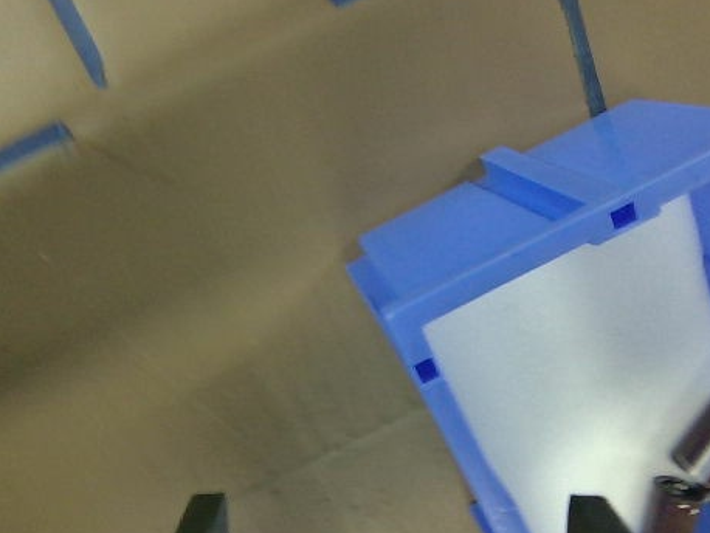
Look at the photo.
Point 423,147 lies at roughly 40 cm from the camera.
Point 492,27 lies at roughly 39 cm from the camera.
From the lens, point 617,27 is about 40 cm away.
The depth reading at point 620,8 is 40 cm.
